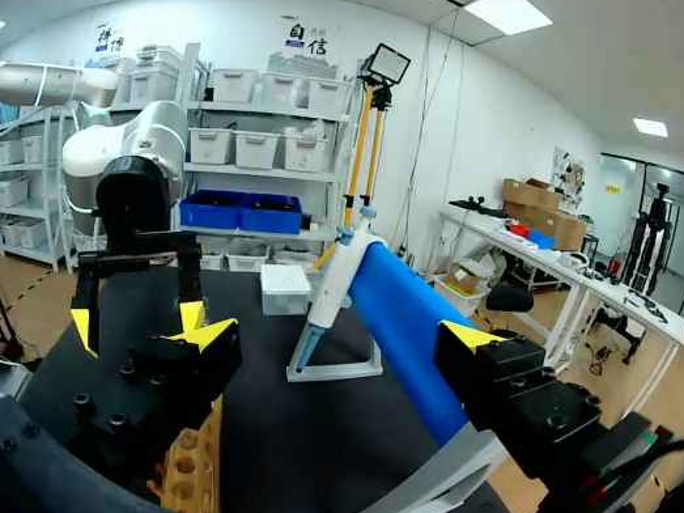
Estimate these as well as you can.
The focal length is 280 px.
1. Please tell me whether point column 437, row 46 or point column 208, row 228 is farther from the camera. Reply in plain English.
Farther: point column 437, row 46
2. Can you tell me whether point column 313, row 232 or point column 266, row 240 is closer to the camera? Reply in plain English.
Point column 313, row 232 sits closer.
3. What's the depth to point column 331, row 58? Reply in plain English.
Close to 1.93 m.
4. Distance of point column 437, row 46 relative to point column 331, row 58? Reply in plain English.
Approximately 1.16 m.
